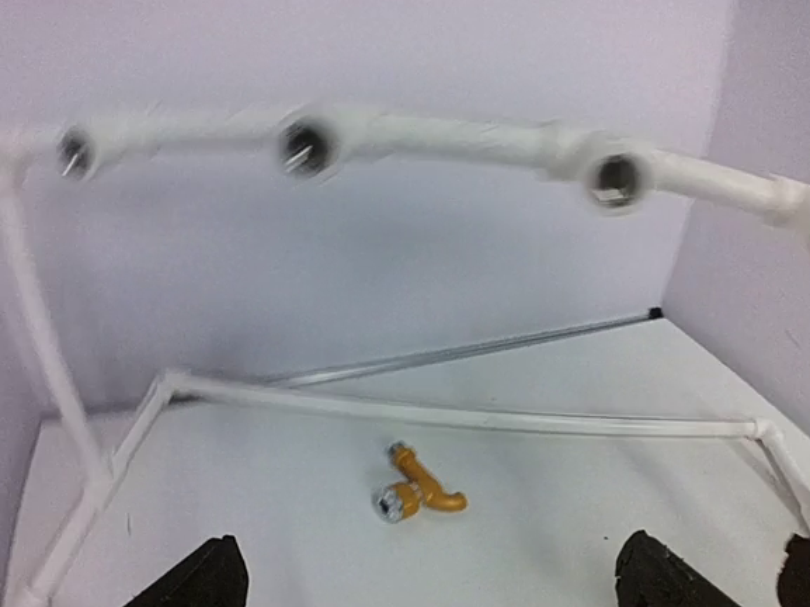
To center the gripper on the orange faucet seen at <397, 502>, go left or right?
For the orange faucet seen at <397, 502>, it's left.
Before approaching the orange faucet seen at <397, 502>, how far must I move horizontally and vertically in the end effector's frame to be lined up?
You'd move 4.2 cm to the left and 28.2 cm down.
